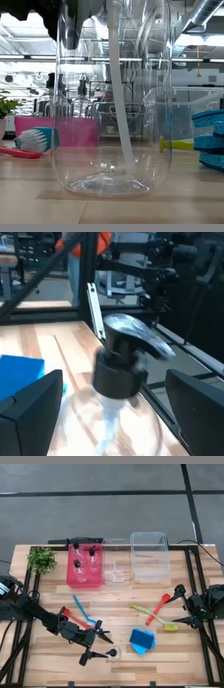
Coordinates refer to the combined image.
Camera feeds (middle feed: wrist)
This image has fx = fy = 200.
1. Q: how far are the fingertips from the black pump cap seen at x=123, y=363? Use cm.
1.1
